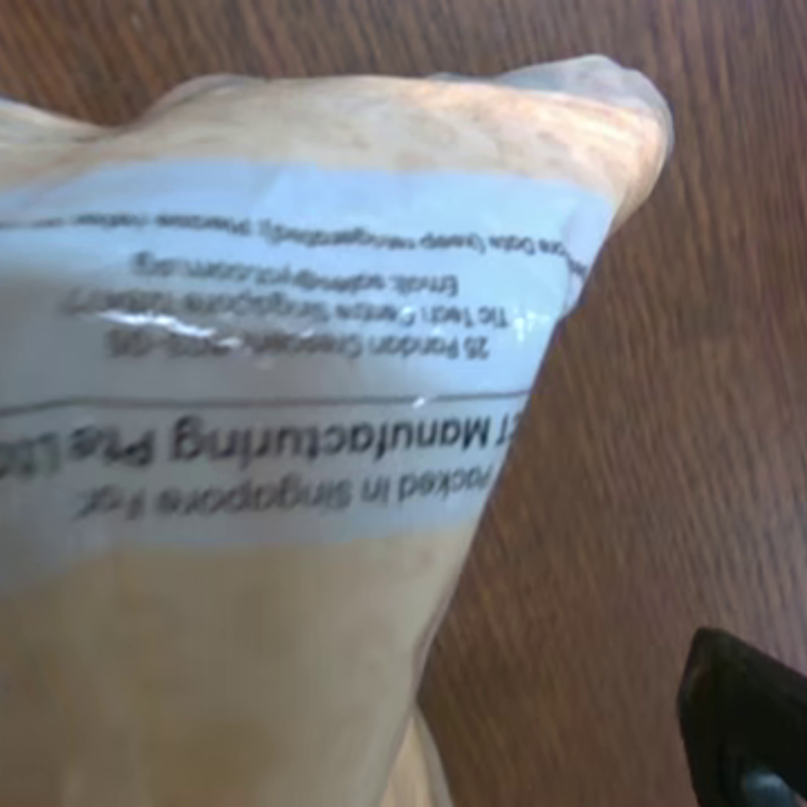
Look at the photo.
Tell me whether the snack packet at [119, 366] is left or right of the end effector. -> Looks like left.
